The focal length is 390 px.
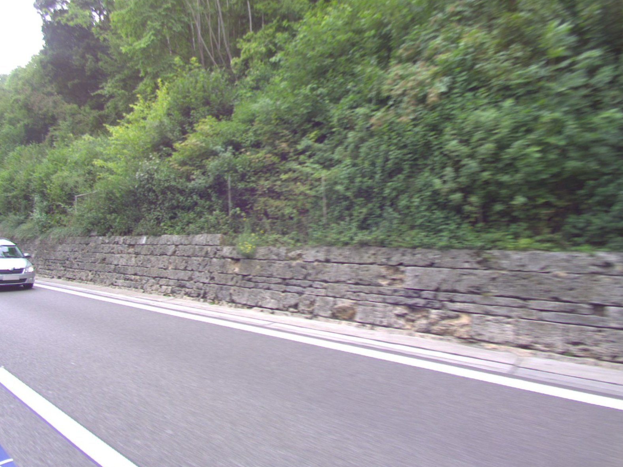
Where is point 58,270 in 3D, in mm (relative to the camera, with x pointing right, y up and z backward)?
(-10200, -1449, -15218)

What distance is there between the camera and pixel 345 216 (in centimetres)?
809

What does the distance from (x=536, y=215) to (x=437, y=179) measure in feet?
5.15

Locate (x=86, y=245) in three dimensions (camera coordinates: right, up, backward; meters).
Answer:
(-8.48, -0.44, -14.31)

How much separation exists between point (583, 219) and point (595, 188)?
139cm

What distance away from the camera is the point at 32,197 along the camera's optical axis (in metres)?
19.2

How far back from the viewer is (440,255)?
21.0ft

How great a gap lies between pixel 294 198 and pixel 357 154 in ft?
5.85

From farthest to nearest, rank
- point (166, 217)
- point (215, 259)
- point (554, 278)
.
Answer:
point (166, 217)
point (215, 259)
point (554, 278)

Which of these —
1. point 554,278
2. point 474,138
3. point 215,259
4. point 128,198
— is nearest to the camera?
point 554,278

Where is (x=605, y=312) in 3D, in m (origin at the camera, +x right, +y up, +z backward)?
(3.58, -0.94, -5.07)

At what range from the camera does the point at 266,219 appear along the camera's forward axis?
9.54 meters

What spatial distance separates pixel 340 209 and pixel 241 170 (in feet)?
13.0

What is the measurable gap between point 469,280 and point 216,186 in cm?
742

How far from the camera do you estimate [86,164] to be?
699 inches

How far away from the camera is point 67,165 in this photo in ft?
57.7

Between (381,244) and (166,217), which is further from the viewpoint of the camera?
(166,217)

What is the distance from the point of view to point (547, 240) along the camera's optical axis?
5.74 m

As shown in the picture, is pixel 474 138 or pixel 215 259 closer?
pixel 474 138

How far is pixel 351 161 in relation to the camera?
799 cm

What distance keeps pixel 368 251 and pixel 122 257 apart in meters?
8.92

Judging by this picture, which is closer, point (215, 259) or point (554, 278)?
point (554, 278)

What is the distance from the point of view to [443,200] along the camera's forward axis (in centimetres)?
688
